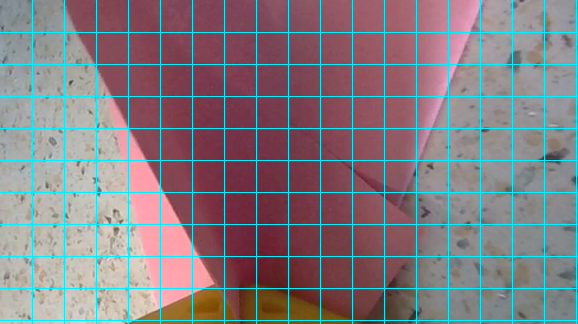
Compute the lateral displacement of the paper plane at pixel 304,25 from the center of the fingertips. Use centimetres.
Close to 1.2 cm to the right.
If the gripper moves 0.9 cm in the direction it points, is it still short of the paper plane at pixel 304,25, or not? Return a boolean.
true
